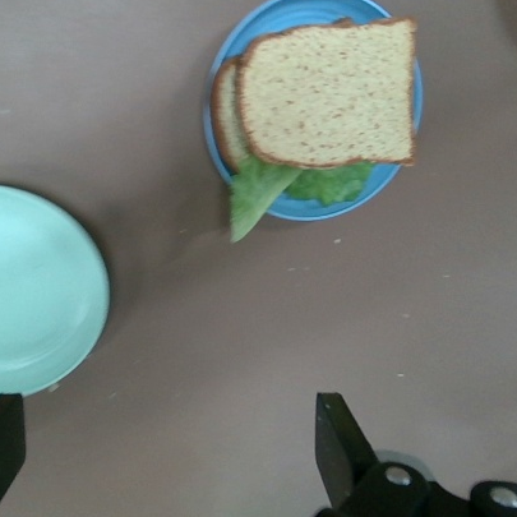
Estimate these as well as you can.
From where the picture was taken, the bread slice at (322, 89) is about 39 centimeters away.
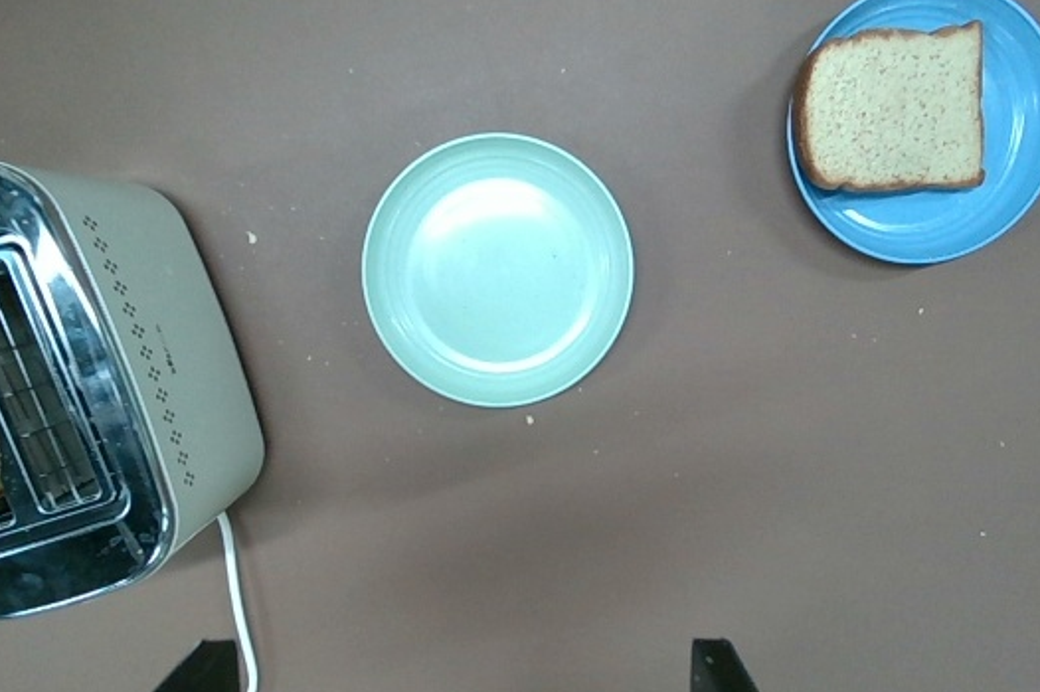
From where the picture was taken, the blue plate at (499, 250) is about 58 centimeters away.
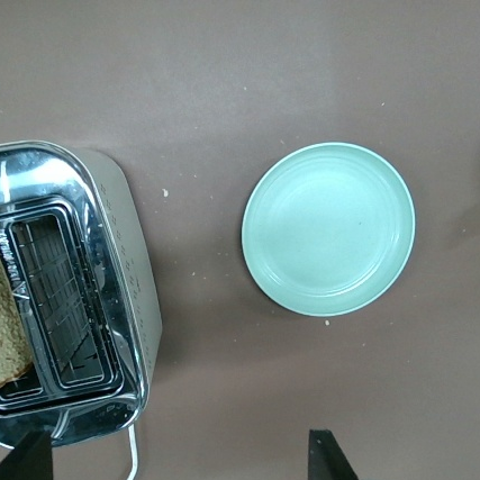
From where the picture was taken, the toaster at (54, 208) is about 32 centimeters away.
